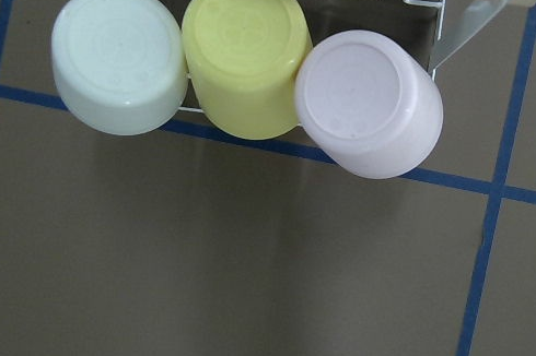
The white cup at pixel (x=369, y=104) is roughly 2.3 inches across.
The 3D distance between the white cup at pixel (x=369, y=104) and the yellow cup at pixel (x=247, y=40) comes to 2.4 inches.
